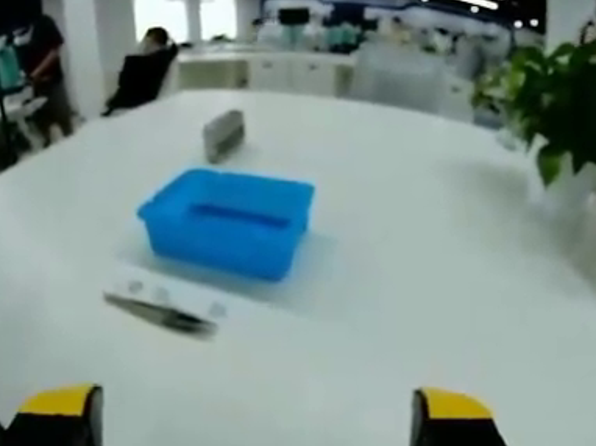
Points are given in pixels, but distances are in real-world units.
The Euclidean distance from the spot at (89, 359) to the spot at (489, 325) measures 0.37 m.
Between the spot at (128, 270) and the spot at (89, 359), the one closer to the camera is the spot at (89, 359).
A string stretched from the spot at (275, 41) to the spot at (145, 267) would measure 5.01 m.
Between the spot at (275, 41) and the spot at (489, 325), the one closer to the camera is the spot at (489, 325).
The spot at (145, 267) lies at roughly 0.33 m from the camera.
